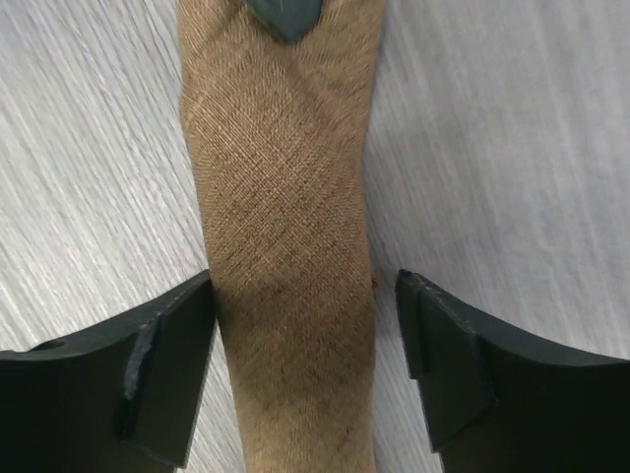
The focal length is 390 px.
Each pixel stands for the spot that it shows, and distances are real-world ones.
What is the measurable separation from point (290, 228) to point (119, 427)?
6.7 centimetres

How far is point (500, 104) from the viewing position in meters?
0.133

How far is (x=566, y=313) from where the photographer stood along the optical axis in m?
0.150

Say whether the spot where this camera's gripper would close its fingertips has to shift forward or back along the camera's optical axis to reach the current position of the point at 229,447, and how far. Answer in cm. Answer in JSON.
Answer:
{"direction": "forward", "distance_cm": 3.3}

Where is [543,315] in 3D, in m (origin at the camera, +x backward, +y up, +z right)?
(-0.151, -0.032, 0.090)

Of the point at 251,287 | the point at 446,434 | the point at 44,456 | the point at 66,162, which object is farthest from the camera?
the point at 66,162

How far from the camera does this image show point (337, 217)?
0.400 ft

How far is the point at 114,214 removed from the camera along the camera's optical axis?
0.156 meters

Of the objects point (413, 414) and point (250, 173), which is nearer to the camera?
point (250, 173)

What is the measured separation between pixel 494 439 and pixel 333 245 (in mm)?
67

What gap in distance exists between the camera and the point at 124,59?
0.459ft

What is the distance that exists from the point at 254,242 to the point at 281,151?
0.029 m

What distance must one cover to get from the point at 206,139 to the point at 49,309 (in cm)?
11.8

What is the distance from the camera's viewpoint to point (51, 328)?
6.82 inches

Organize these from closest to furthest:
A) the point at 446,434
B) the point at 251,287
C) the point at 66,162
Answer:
1. the point at 446,434
2. the point at 251,287
3. the point at 66,162

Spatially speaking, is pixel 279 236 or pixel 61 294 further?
pixel 61 294

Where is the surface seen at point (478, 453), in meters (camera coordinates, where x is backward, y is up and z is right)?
(-0.083, -0.047, 0.035)

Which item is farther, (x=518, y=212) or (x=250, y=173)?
(x=518, y=212)

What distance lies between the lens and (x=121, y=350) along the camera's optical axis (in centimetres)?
7.6

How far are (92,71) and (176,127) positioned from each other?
0.037 meters

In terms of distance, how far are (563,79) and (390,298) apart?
98mm

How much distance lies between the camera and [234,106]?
115 millimetres

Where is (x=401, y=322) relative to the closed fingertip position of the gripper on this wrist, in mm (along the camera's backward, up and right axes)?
(-4, -17, 37)

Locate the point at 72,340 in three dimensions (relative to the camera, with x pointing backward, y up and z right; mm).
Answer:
(-79, -22, -51)

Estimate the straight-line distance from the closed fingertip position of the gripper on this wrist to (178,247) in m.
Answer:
0.056

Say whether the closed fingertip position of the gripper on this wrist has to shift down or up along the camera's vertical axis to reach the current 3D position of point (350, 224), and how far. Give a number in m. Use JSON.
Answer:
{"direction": "up", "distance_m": 0.022}

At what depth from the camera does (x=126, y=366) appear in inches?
3.08
